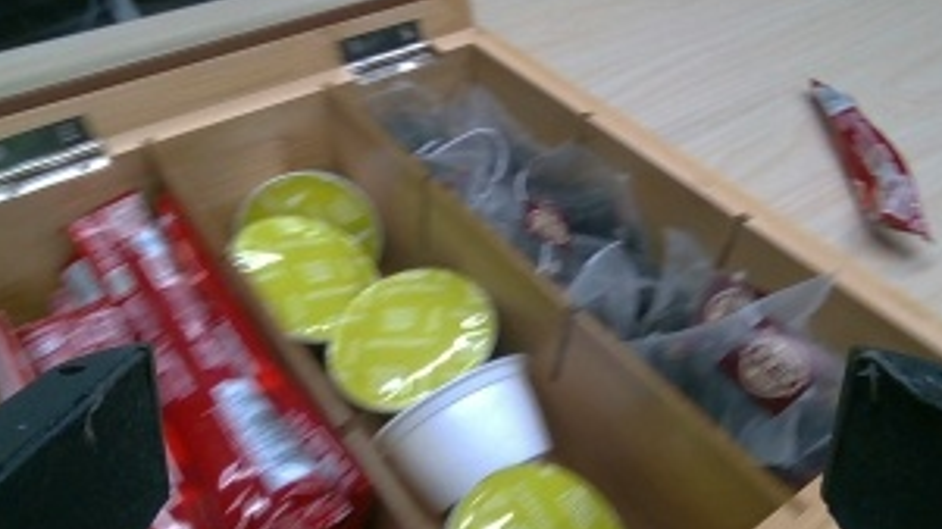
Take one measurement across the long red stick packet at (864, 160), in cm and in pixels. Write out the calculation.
Physical span ~ 2.3 cm
Edge pixels: (847, 168), (893, 148)
Span in the image = sqrt((893 - 847)**2 + (168 - 148)**2) = 50 px
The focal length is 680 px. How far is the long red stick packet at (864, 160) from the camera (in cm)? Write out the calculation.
Depth = focal length * physical span / span in the image = 680 * 2.3 / 50 = 31.3 cm
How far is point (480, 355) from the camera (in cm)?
20.2
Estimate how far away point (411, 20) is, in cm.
28.0
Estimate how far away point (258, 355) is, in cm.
18.1
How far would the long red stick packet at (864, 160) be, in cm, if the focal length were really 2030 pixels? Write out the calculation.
Depth = focal length * physical span / span in the image = 2030 * 2.3 / 50 = 93.4 cm
